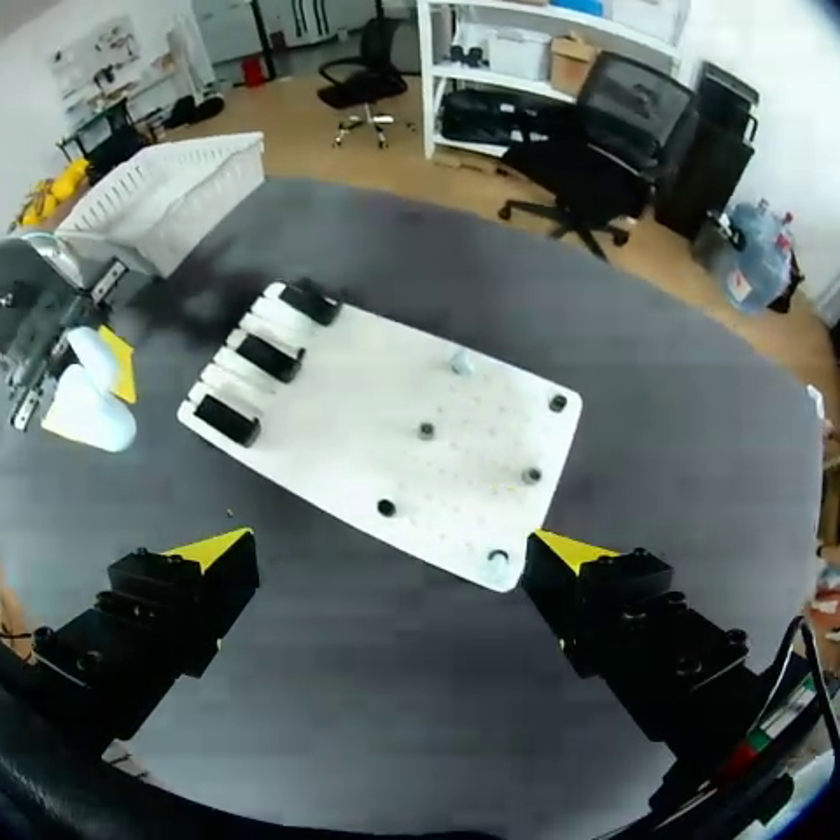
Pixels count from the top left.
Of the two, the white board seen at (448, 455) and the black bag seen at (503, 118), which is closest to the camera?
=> The white board.
